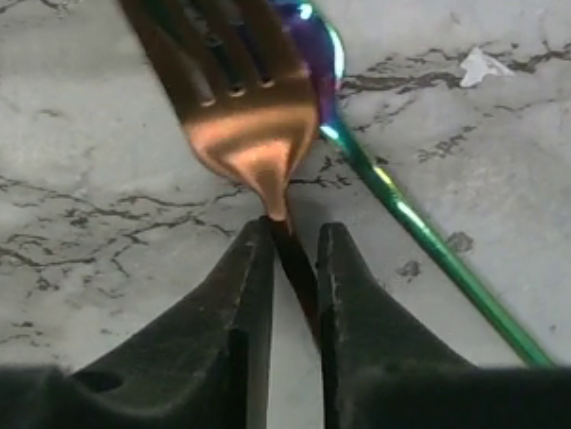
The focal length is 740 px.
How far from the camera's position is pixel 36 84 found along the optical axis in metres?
0.143

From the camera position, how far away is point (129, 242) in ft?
0.514

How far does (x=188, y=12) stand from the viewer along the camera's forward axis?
13.5 cm

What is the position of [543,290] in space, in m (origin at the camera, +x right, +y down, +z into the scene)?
(0.057, 0.016, 0.161)

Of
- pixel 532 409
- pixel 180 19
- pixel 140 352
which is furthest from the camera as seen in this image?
pixel 180 19

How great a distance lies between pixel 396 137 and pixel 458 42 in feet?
0.073

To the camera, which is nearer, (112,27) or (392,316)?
(392,316)

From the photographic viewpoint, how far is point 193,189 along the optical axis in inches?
5.97

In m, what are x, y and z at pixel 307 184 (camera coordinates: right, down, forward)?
(0.005, -0.006, 0.151)

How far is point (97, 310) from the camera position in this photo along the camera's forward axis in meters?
0.163

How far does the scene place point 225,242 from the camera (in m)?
0.156

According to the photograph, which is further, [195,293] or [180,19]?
[180,19]

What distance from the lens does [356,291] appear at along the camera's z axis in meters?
0.104

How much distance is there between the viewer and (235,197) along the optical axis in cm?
15.2

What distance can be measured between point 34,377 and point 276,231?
110mm

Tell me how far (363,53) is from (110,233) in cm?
6.3

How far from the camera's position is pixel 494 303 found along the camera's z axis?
162 mm

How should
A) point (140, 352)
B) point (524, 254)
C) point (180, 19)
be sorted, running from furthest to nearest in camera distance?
point (524, 254) → point (180, 19) → point (140, 352)

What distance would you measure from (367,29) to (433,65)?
1.5 centimetres

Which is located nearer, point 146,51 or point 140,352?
point 140,352

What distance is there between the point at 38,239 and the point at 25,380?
0.401 feet

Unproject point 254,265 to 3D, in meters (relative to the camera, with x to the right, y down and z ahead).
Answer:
(-0.005, 0.008, 0.118)
